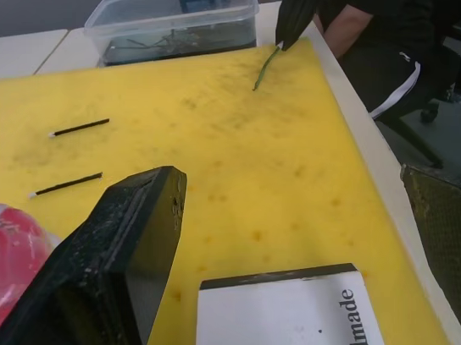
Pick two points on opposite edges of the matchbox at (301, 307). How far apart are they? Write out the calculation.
True span ≈ 8.2 cm
Edge pixels: (197, 307), (372, 307)
Span in pixels = 372 - 197 = 175 px
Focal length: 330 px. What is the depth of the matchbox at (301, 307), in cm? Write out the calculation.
Distance = focal length · true span / span in pixels = 330 · 8.2 / 175 = 15.5 cm
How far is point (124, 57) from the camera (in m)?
0.396
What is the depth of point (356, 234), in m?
0.194
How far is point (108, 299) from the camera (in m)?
0.056
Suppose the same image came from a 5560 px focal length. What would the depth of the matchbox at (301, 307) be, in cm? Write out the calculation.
Distance = focal length · true span / span in pixels = 5560 · 8.2 / 175 = 260.5 cm
